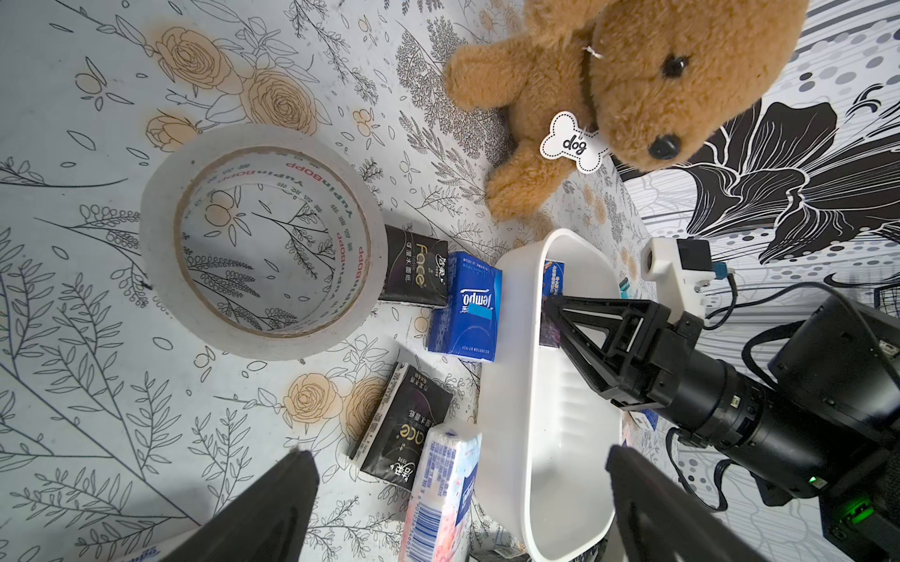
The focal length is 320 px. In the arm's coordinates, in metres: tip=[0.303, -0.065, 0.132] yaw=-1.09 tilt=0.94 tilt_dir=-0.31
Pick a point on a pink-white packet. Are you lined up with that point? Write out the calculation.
Pink-white packet: pixel (448, 486)
Going straight down, the gripper lands at: (306, 399)
Error right in the picture ≈ 0.068 m
Error up in the picture ≈ -0.050 m
Picture right, in the arm's axes = (cos(yaw), sin(yaw)) = (cos(-1.09), sin(-1.09)) = (0.462, -0.887)
Picture up, in the arm's axes = (-sin(yaw), cos(yaw)) = (0.887, 0.462)
Move = error right · picture right + error up · picture up = 0.068 · (0.462, -0.887) + (-0.050) · (0.887, 0.462) = (-0.013, -0.083) m
New position = tip + move = (0.303, -0.065) + (-0.013, -0.083) = (0.290, -0.148) m
Distance to move = √((-0.013)² + (-0.083)²) = 0.084 m
Lined up (within 0.02 m)? 0.084 ≥ 0.02, so no
